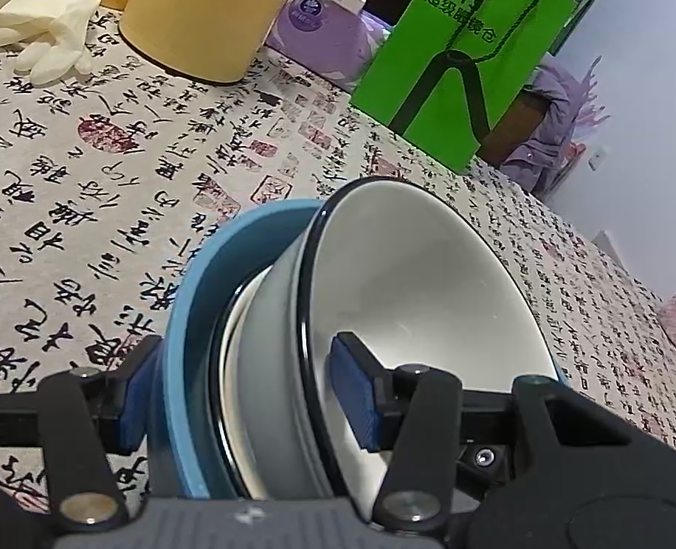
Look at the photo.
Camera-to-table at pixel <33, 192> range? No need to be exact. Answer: 0.27 m.
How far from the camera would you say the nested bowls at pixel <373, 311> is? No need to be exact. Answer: 0.18 m.
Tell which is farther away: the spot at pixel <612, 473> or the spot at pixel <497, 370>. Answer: The spot at pixel <497, 370>.
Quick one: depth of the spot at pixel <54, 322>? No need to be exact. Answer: 0.23 m.
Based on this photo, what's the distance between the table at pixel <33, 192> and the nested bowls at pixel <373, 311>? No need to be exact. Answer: 0.21 m.
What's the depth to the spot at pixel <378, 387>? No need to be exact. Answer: 0.11 m.
